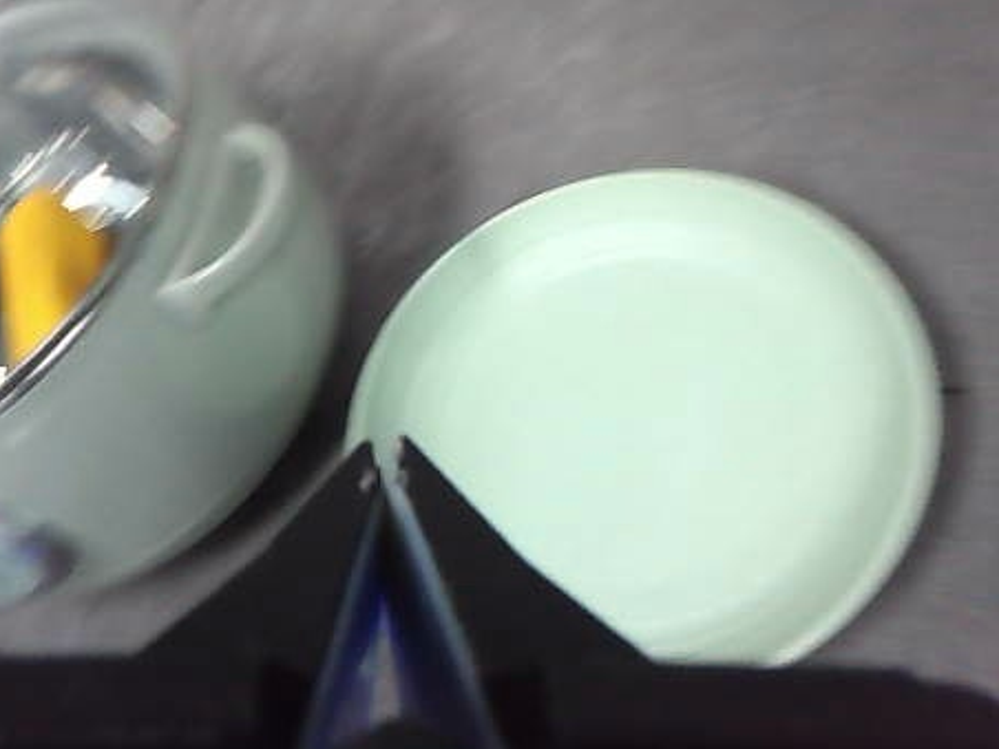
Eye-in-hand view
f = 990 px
Should the gripper move to the right or to the left in order to pull away from the plate @ (666, 370)?
=> Left.
Can you tell me whether moving the gripper 10cm forward would bring its fingertips beyond the plate @ (666, 370)? (Y/N)
=> N.
